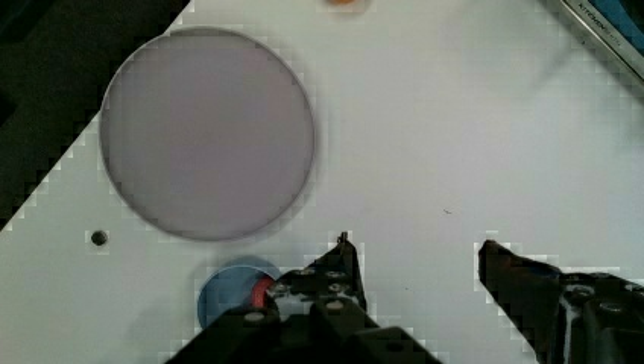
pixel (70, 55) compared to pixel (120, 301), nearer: pixel (120, 301)
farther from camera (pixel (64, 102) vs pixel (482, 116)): pixel (64, 102)
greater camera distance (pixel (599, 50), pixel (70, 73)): pixel (70, 73)
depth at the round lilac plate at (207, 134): 47.3 centimetres
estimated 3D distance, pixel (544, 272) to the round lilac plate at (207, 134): 39.1 centimetres
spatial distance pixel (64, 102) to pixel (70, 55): 12.3 centimetres
